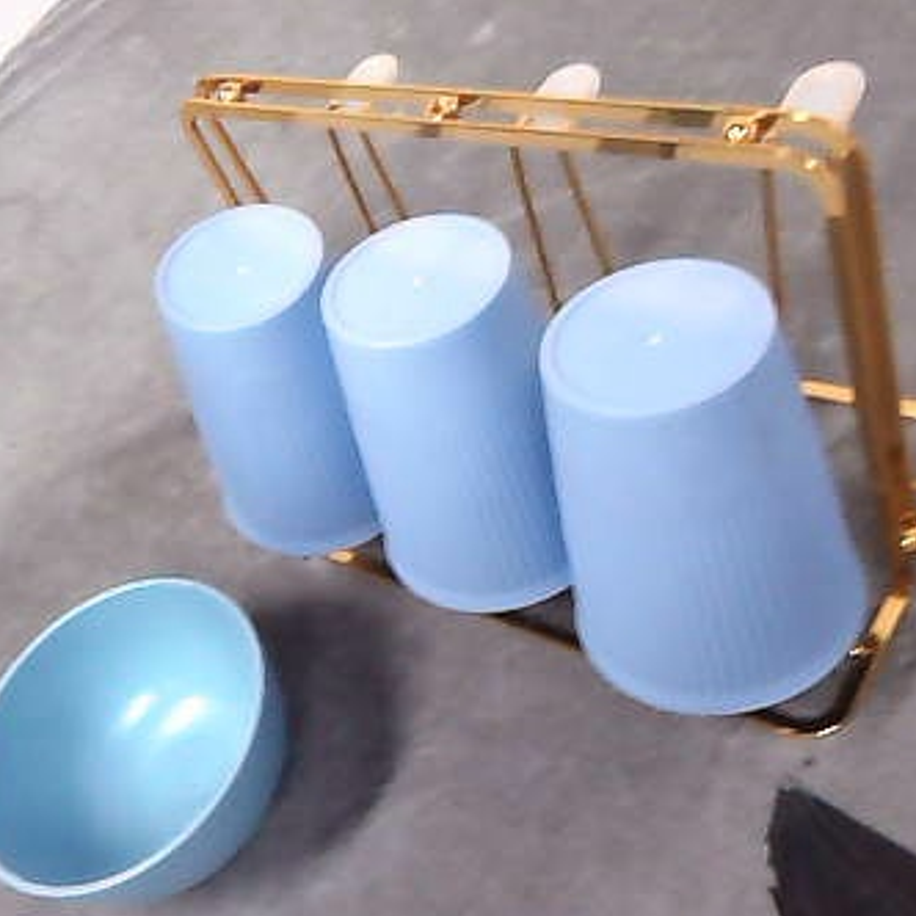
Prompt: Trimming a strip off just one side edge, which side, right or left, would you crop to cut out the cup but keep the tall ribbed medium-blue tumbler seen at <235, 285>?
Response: right

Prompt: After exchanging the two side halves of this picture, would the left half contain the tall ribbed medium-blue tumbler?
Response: no

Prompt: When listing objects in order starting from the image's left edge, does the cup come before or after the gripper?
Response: after

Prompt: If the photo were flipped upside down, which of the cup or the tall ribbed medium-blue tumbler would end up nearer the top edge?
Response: the cup

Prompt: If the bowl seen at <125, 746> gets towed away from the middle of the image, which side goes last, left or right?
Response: right

